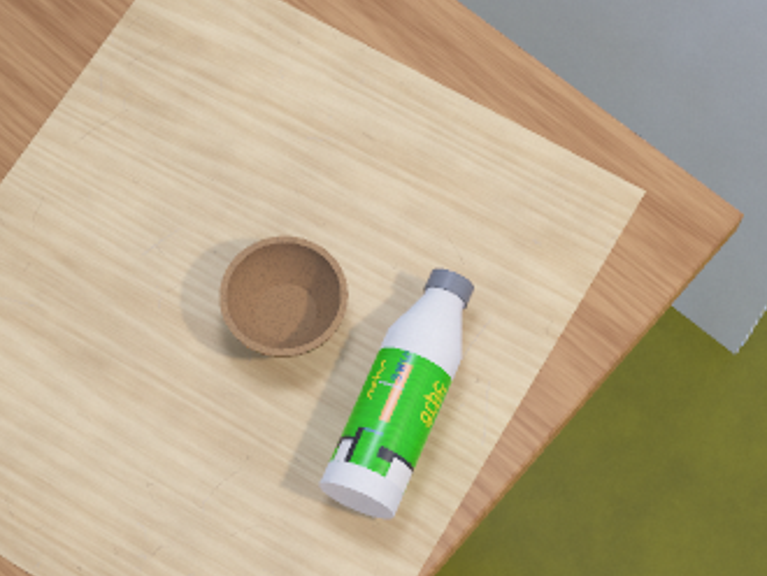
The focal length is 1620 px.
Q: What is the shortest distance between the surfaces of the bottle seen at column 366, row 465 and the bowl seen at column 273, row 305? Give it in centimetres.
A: 3 centimeters
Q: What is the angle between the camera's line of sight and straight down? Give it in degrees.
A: 22°
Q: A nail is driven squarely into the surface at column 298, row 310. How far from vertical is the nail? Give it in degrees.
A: 0°
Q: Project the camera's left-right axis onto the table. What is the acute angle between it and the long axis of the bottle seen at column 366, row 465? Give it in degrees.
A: 67°
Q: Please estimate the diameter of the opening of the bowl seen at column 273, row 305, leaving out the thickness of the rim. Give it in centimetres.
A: 7 centimeters
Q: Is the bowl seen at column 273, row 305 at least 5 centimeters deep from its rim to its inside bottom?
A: no
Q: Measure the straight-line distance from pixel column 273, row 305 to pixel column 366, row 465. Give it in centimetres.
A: 14 centimeters
